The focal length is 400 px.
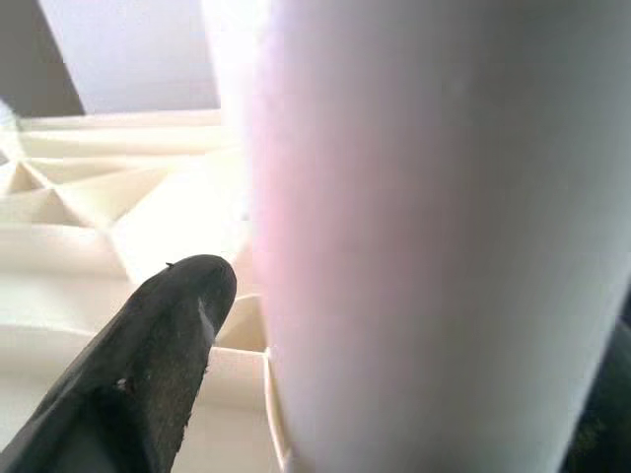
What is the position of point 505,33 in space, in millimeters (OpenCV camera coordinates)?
(17, -17, 35)

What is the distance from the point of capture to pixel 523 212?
3.9 centimetres

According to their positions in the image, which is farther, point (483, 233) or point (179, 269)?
point (179, 269)

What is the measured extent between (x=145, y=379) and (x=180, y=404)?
0.011m

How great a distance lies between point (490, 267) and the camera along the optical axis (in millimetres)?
40

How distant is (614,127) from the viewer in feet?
0.126

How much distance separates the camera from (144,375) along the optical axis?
60 mm

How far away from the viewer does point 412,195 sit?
0.039 m

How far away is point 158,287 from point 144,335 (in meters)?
0.013

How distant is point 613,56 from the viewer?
0.119ft

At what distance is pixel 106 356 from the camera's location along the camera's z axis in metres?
0.060

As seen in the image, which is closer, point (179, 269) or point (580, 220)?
point (580, 220)

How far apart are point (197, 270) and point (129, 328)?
0.072 ft

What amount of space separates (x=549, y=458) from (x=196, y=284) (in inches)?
2.54

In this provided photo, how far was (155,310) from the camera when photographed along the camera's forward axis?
0.223 feet

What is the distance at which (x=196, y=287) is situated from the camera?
0.261 feet

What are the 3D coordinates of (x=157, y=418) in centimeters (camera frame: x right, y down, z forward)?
(-2.5, 2.9, 6.2)

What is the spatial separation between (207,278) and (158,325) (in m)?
0.020

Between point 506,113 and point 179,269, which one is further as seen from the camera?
point 179,269

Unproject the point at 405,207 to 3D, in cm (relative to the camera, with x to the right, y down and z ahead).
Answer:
(0.9, -0.2, 4.0)
